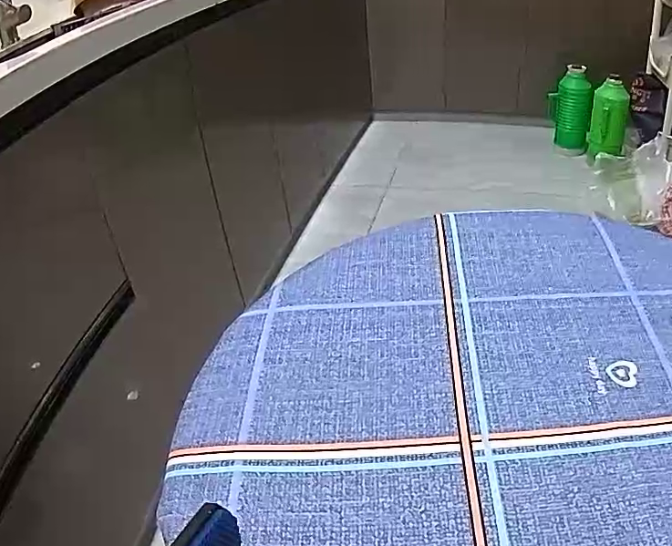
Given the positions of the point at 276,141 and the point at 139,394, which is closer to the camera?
the point at 139,394

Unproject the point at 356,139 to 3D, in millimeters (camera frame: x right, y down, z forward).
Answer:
(70, -552, 2254)

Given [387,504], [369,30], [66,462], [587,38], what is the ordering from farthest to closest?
[369,30]
[587,38]
[66,462]
[387,504]

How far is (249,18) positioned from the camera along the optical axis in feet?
4.05

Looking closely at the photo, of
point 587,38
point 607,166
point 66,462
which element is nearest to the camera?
point 66,462

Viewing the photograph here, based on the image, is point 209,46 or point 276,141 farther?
point 276,141

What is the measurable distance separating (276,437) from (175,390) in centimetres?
72.9

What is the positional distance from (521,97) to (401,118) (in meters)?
0.54

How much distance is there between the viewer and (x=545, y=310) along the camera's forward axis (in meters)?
0.45

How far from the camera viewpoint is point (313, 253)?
5.365 ft

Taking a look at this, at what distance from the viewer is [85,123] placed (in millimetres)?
768

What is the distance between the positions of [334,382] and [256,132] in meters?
1.06

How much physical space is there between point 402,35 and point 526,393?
7.073 feet

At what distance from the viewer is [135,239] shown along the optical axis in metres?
0.92

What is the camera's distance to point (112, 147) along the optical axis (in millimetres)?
839

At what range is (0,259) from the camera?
632 millimetres

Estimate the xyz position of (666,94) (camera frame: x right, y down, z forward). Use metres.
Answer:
(1.071, -0.655, 1.579)

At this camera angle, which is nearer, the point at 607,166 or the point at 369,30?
the point at 607,166

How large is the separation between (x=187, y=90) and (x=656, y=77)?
1.61 m

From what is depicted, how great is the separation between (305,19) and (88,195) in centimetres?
105.6

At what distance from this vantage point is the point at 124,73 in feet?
2.76

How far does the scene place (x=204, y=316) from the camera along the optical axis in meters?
1.17

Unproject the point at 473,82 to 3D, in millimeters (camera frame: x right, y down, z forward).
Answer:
(554, -838, 2261)
